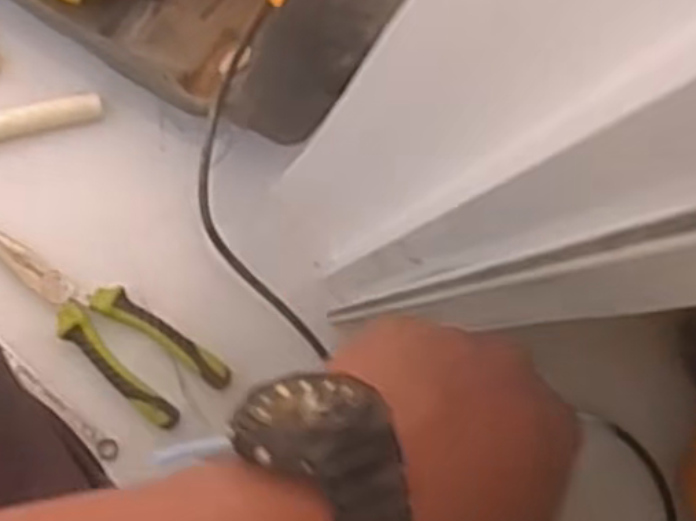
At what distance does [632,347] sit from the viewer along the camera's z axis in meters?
0.800

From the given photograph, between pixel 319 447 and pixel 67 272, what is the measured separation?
0.480m

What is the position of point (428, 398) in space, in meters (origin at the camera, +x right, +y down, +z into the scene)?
(0.024, 0.043, 0.304)

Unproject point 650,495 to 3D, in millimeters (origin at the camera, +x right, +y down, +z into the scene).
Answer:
(234, 184, 780)

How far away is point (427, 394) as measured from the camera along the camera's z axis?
11.98 inches

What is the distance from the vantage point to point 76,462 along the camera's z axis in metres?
0.374

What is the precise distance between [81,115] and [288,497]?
1.580 feet

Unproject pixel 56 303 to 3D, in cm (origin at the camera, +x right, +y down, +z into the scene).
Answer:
(-20.3, 3.0, 66.3)

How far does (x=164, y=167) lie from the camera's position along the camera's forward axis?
0.710 m

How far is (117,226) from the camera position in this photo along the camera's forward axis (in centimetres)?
70.3

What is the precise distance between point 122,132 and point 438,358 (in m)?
0.457

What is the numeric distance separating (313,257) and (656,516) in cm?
33.8

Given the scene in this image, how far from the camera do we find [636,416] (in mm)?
802

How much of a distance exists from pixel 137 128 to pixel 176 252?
0.097 meters

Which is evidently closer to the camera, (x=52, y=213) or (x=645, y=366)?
(x=52, y=213)

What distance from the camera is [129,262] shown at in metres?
0.700

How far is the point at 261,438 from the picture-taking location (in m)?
0.259

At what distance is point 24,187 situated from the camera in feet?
2.266

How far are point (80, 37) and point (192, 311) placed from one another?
0.684 feet

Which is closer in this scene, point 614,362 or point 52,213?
point 52,213
